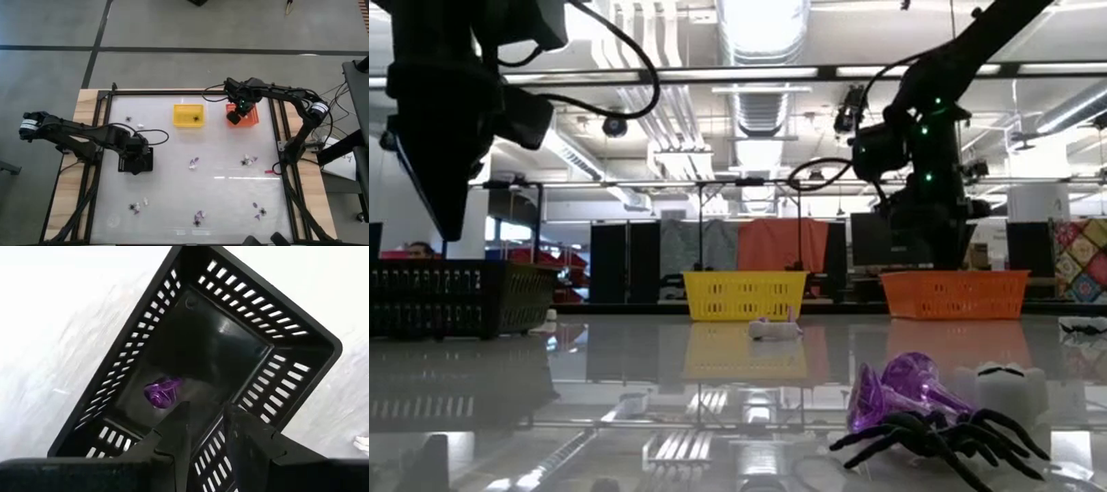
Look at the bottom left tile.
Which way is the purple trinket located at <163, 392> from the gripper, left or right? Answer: left
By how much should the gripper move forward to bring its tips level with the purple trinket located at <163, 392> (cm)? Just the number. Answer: 6.4
